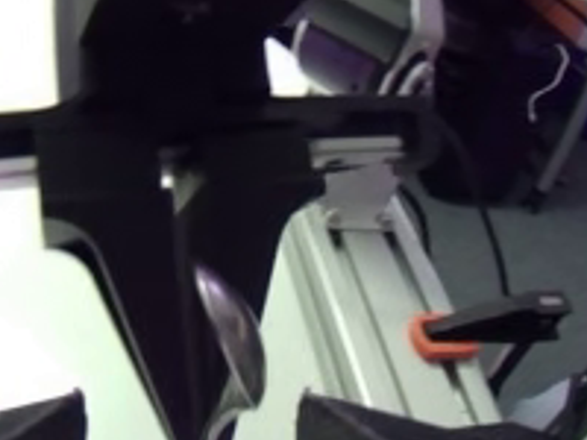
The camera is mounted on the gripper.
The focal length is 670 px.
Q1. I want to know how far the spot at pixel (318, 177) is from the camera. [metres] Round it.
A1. Estimated at 0.17 m.

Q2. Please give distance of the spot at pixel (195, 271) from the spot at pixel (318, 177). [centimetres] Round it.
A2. They're about 4 cm apart.

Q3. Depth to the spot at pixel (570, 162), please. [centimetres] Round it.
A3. The camera is 243 cm from the spot at pixel (570, 162).

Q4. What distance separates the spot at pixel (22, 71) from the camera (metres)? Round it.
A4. Looks like 0.56 m.

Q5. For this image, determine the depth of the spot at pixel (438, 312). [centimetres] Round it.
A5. Its depth is about 40 cm.

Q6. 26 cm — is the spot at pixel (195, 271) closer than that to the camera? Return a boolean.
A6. true

